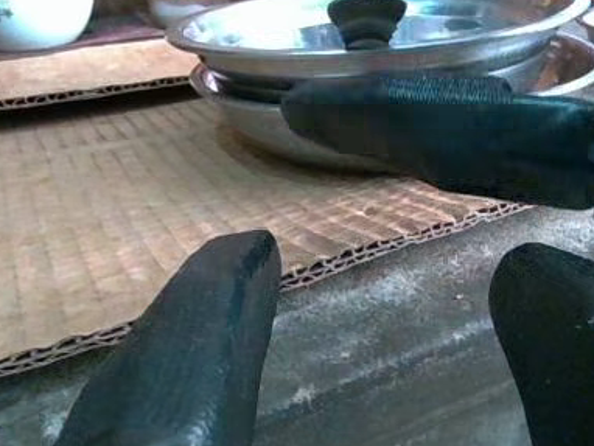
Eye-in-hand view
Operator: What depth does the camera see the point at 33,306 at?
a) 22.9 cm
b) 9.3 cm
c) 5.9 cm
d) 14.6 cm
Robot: d
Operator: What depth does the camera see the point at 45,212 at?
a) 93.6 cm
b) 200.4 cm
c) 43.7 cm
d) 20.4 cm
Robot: d
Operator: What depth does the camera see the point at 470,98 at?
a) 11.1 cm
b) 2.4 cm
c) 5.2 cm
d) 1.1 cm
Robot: a
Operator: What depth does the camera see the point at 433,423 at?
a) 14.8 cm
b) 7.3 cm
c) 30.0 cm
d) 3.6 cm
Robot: a
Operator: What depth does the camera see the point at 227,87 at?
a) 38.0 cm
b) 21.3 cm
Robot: b
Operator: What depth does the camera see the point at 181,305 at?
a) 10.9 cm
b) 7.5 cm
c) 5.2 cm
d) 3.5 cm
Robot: b
